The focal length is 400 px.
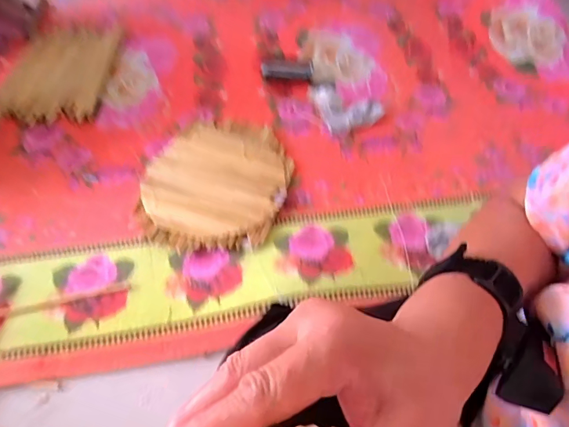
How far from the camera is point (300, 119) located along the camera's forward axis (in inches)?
41.15

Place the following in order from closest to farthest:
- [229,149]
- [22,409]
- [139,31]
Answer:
[22,409] < [229,149] < [139,31]

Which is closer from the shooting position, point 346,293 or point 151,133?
point 346,293

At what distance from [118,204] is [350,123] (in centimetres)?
59.3

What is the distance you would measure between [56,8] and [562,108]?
5.446 ft

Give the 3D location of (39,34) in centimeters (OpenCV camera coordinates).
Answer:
(-80.0, -58.7, 135.1)

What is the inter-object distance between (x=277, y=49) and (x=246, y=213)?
627 millimetres

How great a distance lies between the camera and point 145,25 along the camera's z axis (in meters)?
1.351

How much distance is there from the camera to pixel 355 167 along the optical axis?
0.983 meters

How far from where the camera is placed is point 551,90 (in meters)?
1.109

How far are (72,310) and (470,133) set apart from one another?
1.050 meters

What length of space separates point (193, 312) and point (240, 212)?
0.236 metres

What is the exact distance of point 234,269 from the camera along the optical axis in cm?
81.3

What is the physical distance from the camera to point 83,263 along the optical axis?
0.852 metres

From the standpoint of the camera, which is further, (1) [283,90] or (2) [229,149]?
(1) [283,90]

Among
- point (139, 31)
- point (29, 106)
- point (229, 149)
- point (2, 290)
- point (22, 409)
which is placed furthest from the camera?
point (139, 31)

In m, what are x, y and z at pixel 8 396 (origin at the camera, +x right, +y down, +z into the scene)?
(-0.471, 0.313, 0.708)

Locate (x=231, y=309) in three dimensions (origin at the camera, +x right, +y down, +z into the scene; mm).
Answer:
(-98, 181, 754)

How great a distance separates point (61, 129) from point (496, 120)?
3.822ft

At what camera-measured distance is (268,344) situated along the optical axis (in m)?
0.174

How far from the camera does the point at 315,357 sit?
156 mm

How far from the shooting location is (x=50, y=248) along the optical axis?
886 millimetres

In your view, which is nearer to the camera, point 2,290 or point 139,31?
point 2,290
